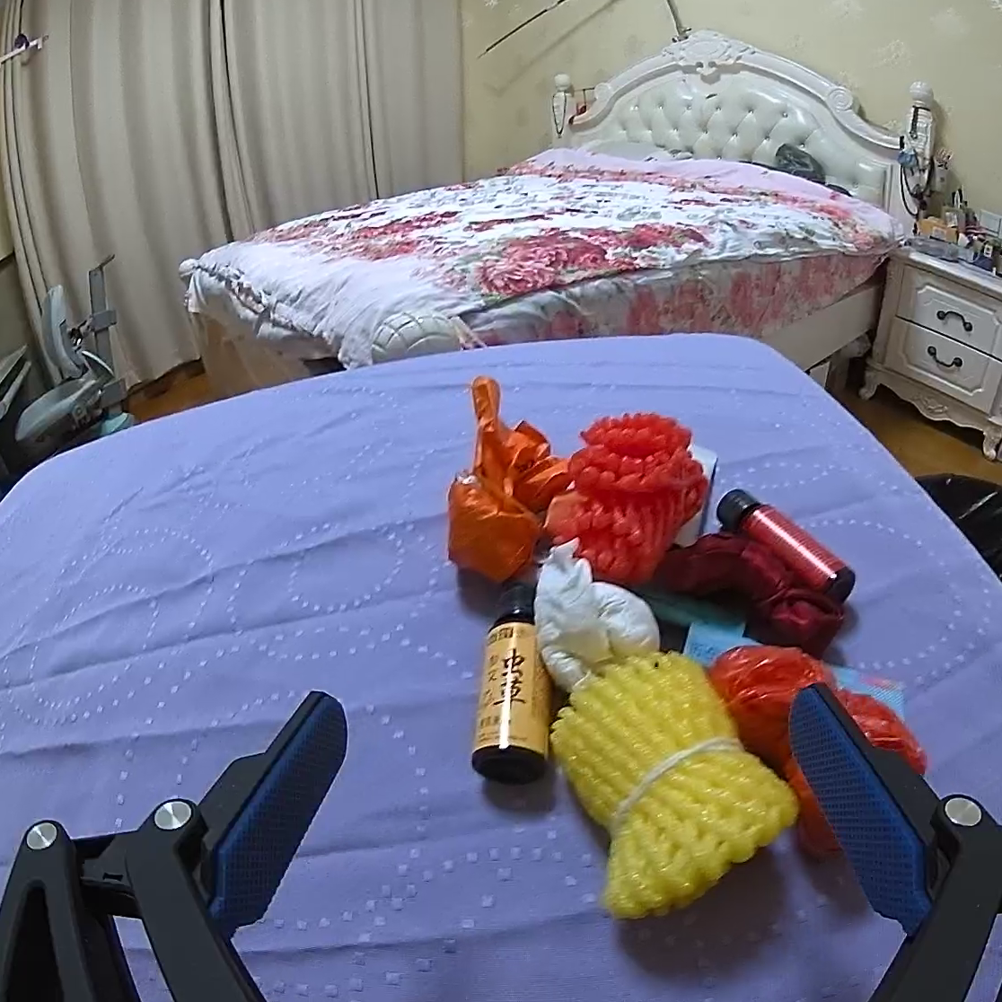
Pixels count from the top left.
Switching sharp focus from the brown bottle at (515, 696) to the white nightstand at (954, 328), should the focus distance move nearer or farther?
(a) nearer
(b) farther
b
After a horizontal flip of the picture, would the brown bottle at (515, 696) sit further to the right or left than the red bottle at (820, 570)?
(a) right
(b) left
a
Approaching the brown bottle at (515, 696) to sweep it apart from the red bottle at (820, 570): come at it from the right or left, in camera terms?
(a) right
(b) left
a
